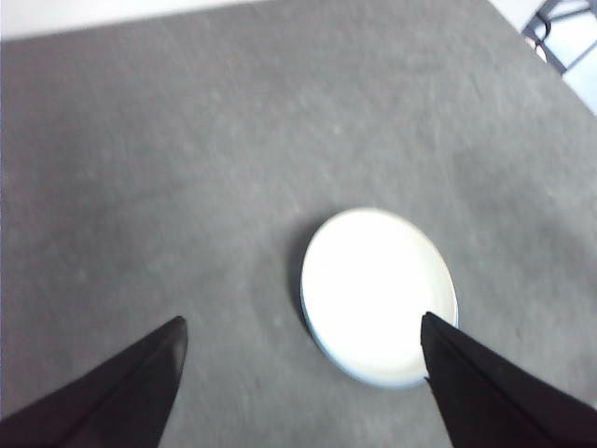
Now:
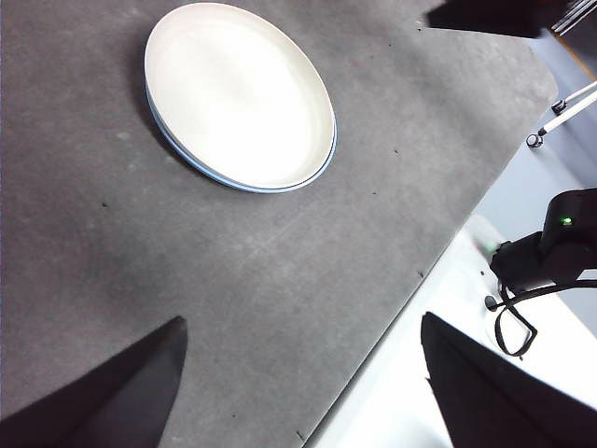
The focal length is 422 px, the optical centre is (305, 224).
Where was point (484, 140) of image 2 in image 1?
out of view
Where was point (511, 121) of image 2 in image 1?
out of view
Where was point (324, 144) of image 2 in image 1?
hidden
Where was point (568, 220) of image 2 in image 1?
out of view
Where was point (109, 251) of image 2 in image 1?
[256, 427]
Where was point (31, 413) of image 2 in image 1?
on the gripper
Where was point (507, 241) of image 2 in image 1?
out of view
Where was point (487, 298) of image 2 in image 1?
out of view
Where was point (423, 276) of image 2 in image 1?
out of view
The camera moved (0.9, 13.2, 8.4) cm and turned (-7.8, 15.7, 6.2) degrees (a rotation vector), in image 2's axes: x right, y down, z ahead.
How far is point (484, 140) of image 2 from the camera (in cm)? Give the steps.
Match in image 1: out of view, so can't triangulate
Depth ~ 64.7 cm
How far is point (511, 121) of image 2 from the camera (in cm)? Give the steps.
Match in image 1: out of view, so can't triangulate
Depth ~ 70.4 cm
